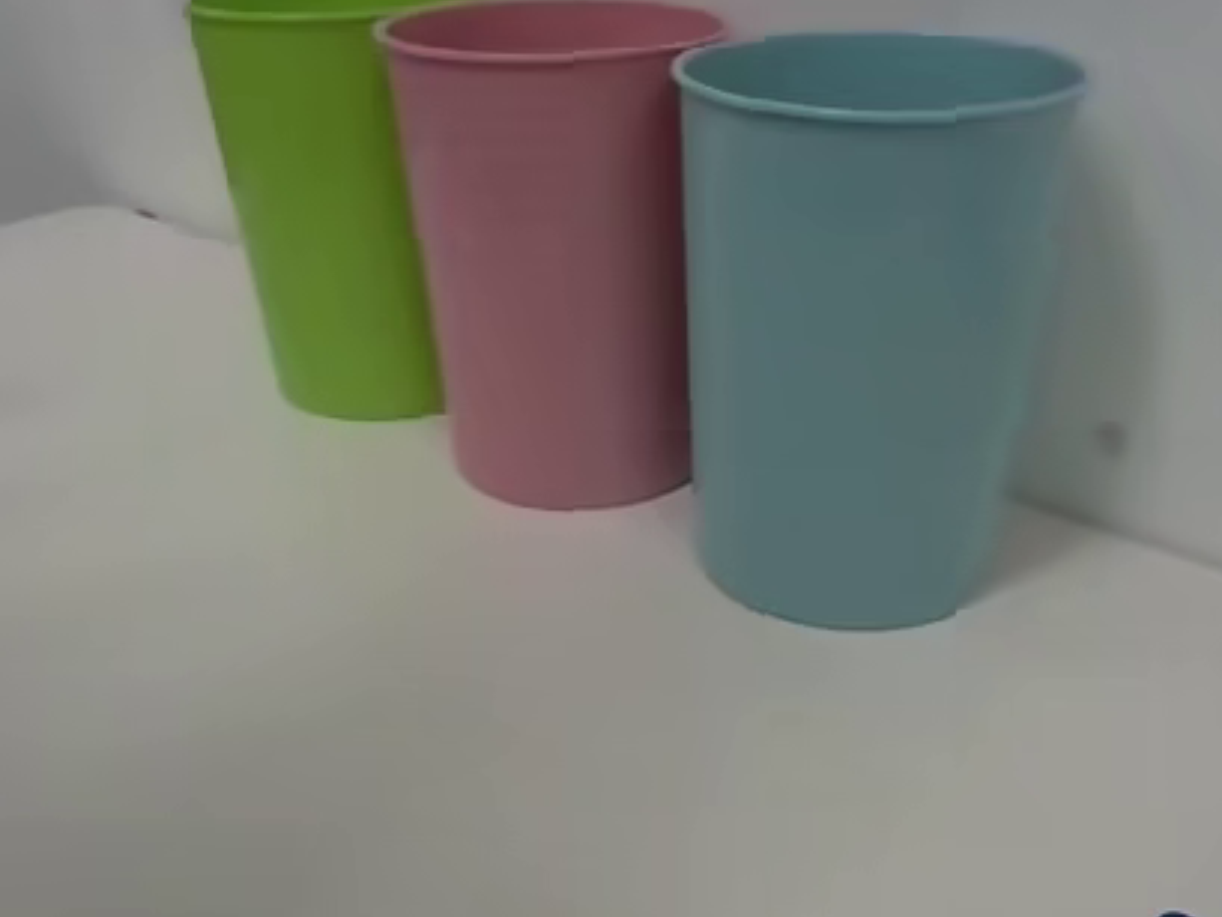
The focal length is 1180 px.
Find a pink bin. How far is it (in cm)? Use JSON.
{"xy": [557, 267], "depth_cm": 54.1}
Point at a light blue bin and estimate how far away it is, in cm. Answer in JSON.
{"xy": [873, 356], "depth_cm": 45.5}
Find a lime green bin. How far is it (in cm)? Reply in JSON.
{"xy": [336, 207], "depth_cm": 62.7}
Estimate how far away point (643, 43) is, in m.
0.60
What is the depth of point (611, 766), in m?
0.46
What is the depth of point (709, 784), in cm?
45.2
